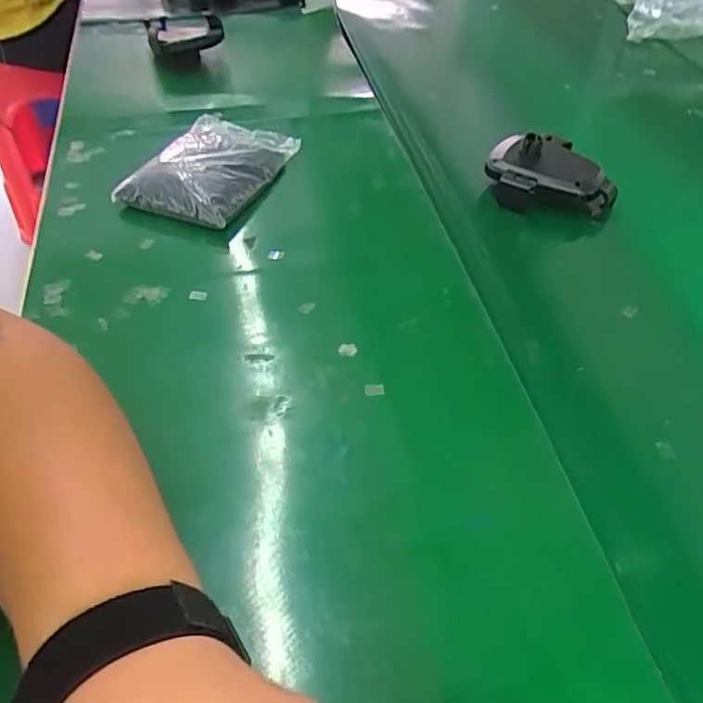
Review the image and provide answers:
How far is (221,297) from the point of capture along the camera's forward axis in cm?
46.2

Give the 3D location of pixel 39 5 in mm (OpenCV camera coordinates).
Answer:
(-523, -581, 1023)

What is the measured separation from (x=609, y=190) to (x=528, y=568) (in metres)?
0.361

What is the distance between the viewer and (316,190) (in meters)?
0.576

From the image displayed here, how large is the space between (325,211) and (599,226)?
24.9 centimetres

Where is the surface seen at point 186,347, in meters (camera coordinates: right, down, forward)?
(-0.119, -0.003, 0.440)

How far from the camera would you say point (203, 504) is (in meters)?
0.354

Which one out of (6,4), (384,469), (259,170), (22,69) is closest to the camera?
(384,469)

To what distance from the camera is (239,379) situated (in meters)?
0.415

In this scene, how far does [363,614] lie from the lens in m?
0.311

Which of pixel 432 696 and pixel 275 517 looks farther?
pixel 275 517

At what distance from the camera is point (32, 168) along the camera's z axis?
138.0 cm

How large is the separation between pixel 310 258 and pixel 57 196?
0.243 meters

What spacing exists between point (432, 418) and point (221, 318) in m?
0.176

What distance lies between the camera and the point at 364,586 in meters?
0.320

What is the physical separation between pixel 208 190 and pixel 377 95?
276 mm

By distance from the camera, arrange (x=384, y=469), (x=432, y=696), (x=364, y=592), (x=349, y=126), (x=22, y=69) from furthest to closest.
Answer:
(x=22, y=69) > (x=349, y=126) > (x=384, y=469) > (x=364, y=592) > (x=432, y=696)

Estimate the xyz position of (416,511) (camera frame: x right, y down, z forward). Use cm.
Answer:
(3.7, 9.1, 34.6)

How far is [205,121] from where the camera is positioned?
610 millimetres

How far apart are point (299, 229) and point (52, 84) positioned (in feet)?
3.081

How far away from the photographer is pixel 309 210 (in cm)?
55.1

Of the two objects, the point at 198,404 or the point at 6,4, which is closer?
the point at 198,404
